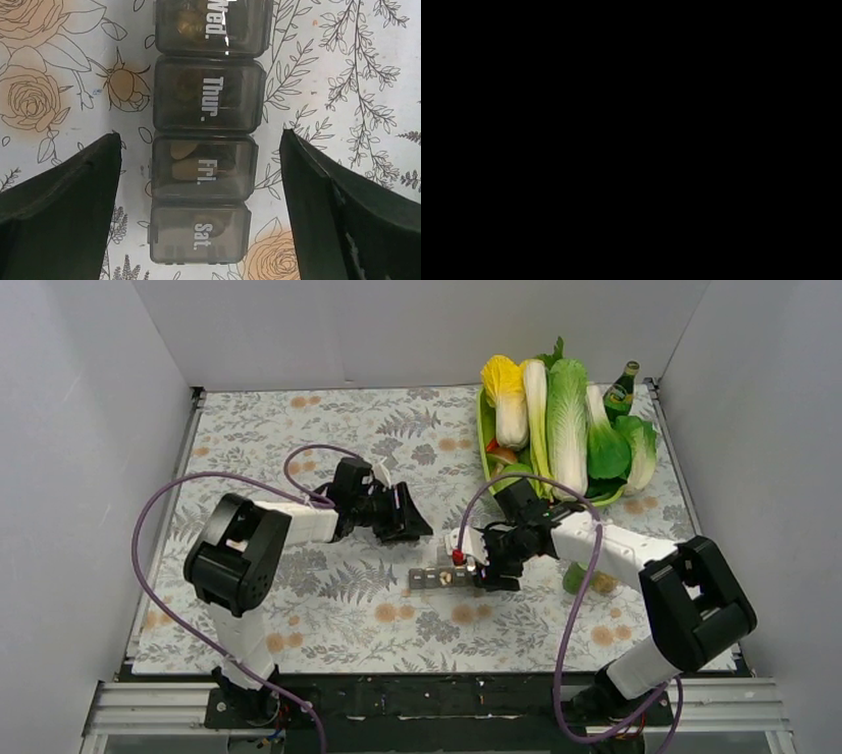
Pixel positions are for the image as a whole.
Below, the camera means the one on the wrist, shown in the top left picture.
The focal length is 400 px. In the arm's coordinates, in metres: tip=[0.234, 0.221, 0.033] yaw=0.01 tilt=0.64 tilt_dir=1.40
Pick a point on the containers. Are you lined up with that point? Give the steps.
Containers: at (209, 88)
Spot straight below the gripper: (200, 142)
Offset right in the picture ~ 0.002 m
Offset up in the picture ~ 0.022 m
Picture right, in the arm's axes = (cos(yaw), sin(yaw)) = (cos(0.01), sin(0.01)) = (1.000, 0.010)
Picture up, in the arm's axes = (-sin(yaw), cos(yaw)) = (-0.010, 1.000)
Move = offset right * picture right + offset up * picture up = 0.002 * (1.000, 0.010) + 0.022 * (-0.010, 1.000) = (0.002, 0.022) m
Goal = tip + move = (0.234, 0.221) + (0.002, 0.022) = (0.236, 0.243) m
Length of the move = sqrt(0.002**2 + 0.022**2) = 0.022 m
Lined up (within 0.02 m)? 0.022 >= 0.02, so no
